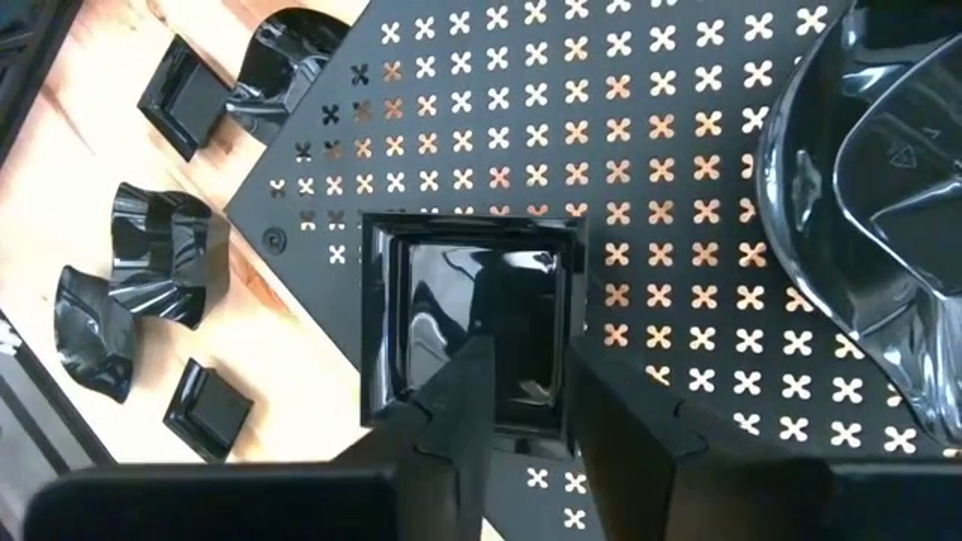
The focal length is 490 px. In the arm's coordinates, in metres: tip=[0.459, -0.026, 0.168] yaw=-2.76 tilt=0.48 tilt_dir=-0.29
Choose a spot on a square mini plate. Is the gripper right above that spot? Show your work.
Square mini plate: pixel (469, 325)
Where the gripper would land: (566, 332)
Error right in the image ≈ -0.029 m
Error up in the image ≈ 0.000 m
Image right, in the arm's axes = (cos(yaw), sin(yaw)) = (cos(-2.76), sin(-2.76)) = (-0.928, -0.372)
Image up, in the arm's axes = (-sin(yaw), cos(yaw)) = (0.372, -0.928)
Move = error right * image right + error up * image up = -0.029 * (-0.928, -0.372) + 0.000 * (0.372, -0.928) = (0.027, 0.011) m
Goal = tip + move = (0.459, -0.026) + (0.027, 0.011) = (0.486, -0.015) m
Length of the move = sqrt(0.027^2 + 0.011^2) = 0.029 m
Lined up (within 0.02 m)? 0.029 >= 0.02, so no
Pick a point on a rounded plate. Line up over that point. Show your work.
Rounded plate: pixel (881, 211)
Where the gripper would land: (566, 332)
Error right in the image ≈ 0.071 m
Error up in the image ≈ 0.032 m
Image right, in the arm's axes = (cos(yaw), sin(yaw)) = (cos(-2.76), sin(-2.76)) = (-0.928, -0.372)
Image up, in the arm's axes = (-sin(yaw), cos(yaw)) = (0.372, -0.928)
Move = error right * image right + error up * image up = 0.071 * (-0.928, -0.372) + 0.032 * (0.372, -0.928) = (-0.054, -0.056) m
Goal = tip + move = (0.459, -0.026) + (-0.054, -0.056) = (0.405, -0.082) m
Length of the move = sqrt((-0.054)^2 + (-0.056)^2) = 0.078 m
Lined up to begin with (within 0.02 m)? 0.078 >= 0.02, so no
